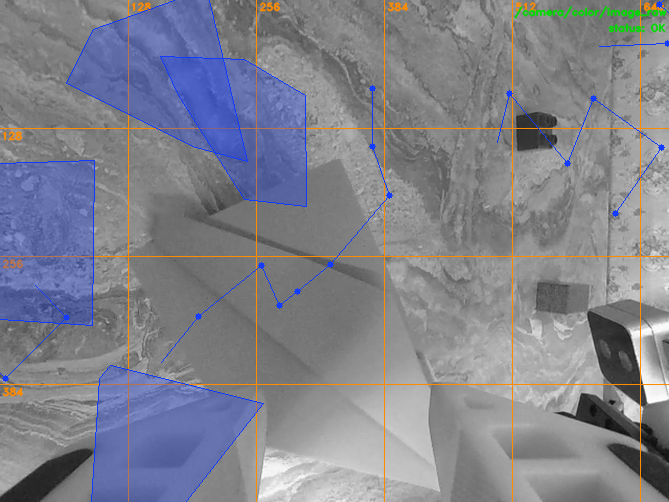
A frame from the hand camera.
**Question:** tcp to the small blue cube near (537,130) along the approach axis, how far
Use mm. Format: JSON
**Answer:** {"estimate_mm": 301}

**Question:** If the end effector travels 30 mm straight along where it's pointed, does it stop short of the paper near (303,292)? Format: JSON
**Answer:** {"estimate": true}

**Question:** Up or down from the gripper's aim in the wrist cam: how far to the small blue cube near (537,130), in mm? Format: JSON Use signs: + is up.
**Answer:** {"up_mm": 13}

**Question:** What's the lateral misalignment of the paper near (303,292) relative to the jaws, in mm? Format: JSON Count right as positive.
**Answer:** {"right_mm": -17}

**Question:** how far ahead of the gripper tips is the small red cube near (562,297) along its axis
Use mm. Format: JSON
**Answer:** {"estimate_mm": 272}

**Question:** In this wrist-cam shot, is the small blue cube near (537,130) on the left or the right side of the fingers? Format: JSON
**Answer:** {"estimate": "right"}

